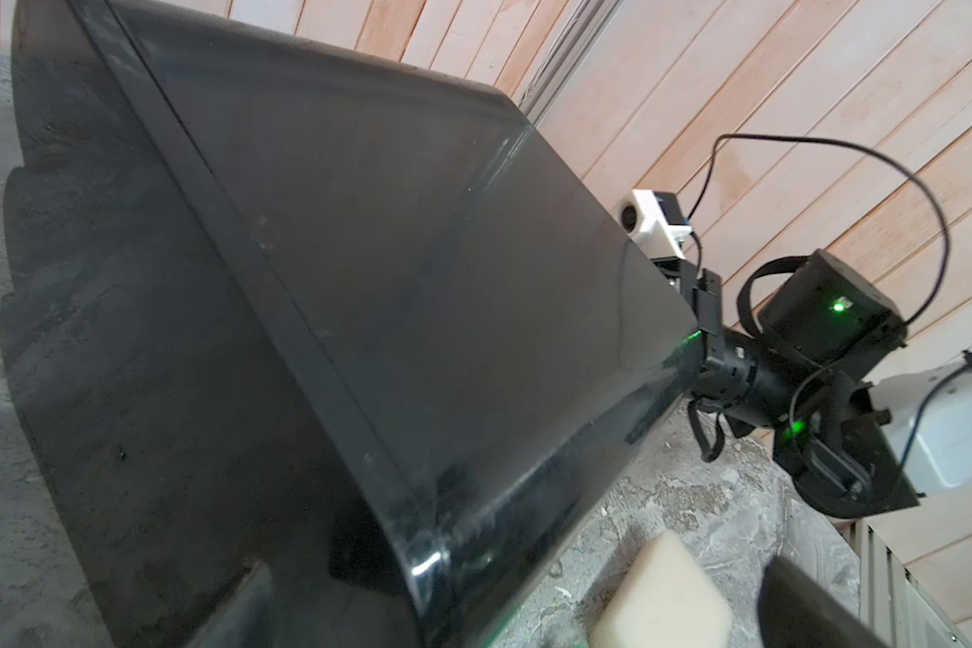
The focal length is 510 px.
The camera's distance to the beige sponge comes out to 316 mm.
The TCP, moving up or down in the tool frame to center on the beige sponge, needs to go 231 mm down.
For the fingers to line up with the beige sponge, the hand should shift 91 mm to the right.
